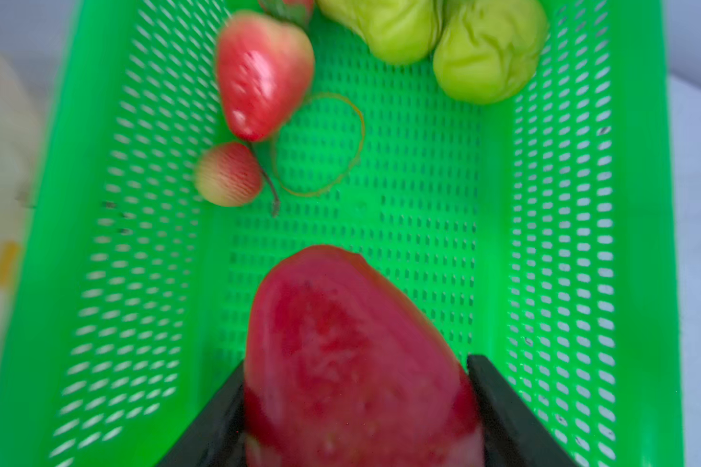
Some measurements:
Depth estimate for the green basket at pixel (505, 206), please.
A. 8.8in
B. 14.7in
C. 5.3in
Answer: A
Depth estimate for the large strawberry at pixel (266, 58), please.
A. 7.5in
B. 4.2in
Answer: A
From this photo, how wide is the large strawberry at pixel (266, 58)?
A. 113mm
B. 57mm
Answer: B
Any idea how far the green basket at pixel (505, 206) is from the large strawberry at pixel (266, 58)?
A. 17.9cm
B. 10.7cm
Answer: A
